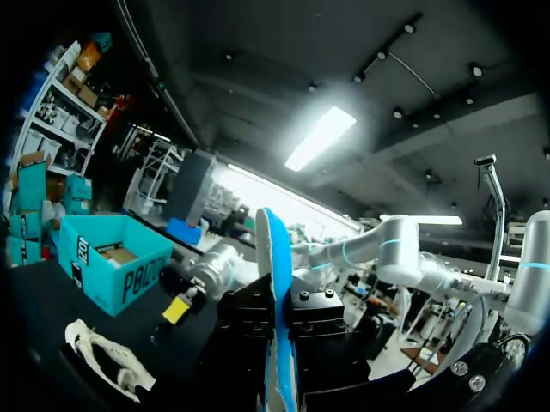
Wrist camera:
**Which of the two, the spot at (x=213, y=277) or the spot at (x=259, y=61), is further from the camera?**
spot at (x=259, y=61)

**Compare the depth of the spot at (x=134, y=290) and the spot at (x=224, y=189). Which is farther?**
spot at (x=224, y=189)

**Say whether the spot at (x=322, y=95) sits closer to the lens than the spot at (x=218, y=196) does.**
yes

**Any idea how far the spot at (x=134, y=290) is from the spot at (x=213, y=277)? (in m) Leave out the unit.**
0.30

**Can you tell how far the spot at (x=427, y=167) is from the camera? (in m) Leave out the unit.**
2.28

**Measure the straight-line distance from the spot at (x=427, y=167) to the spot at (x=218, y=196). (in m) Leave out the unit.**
4.90

